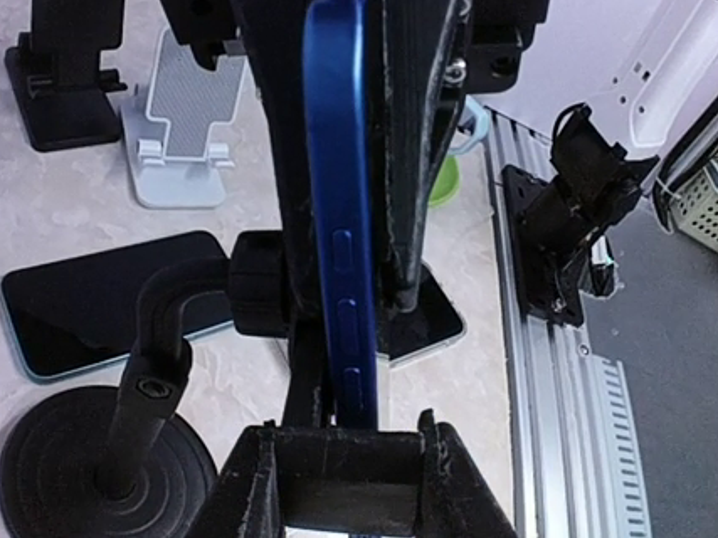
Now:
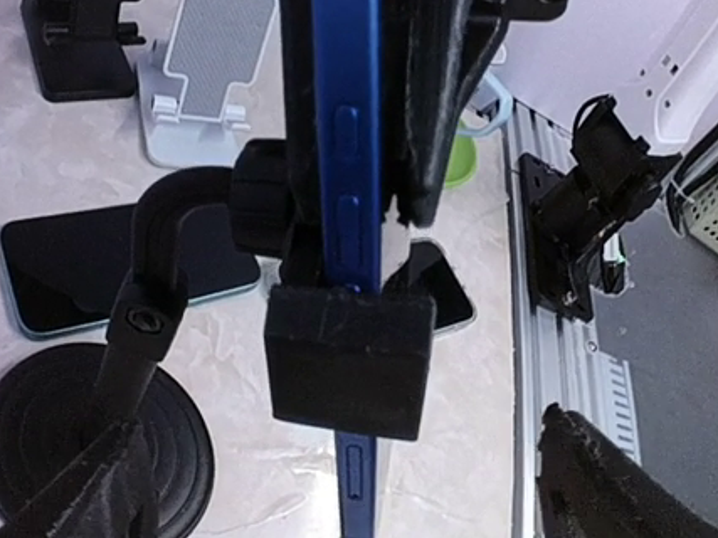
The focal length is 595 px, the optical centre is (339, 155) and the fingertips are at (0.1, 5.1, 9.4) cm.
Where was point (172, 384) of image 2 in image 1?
[177, 419]
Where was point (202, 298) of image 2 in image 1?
[200, 332]
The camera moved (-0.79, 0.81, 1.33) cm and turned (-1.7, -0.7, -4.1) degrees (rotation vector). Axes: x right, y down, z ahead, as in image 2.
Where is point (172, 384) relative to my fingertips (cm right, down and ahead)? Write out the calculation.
In image 1: (177, 419)
Lens distortion: too large to triangulate
Depth ≈ 27.7 cm
Right of the camera ≈ -8.4 cm
Down from the camera ≈ 11.5 cm
From the fingertips = (right, down, depth) − fingertips = (-8.4, 11.5, 27.7) − (0.1, 5.1, 9.4) = (-8.5, 6.4, 18.3) cm
Between the fingers? no
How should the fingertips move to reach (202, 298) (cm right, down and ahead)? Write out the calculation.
In image 1: (200, 332)
Lens distortion: small
Corrected for the turn = (200, 332) rotated by (1.7, 0.7, 4.1) degrees = (197, 303)
Parallax in x = 197 − 202 = -5 px, too small to triangulate
Depth ≈ 32.5 cm
Right of the camera ≈ -7.8 cm
Down from the camera ≈ 8.1 cm
From the fingertips = (right, down, depth) − fingertips = (-7.8, 8.1, 32.5) − (0.1, 5.1, 9.4) = (-7.9, 3.0, 23.1) cm
Between the fingers? no
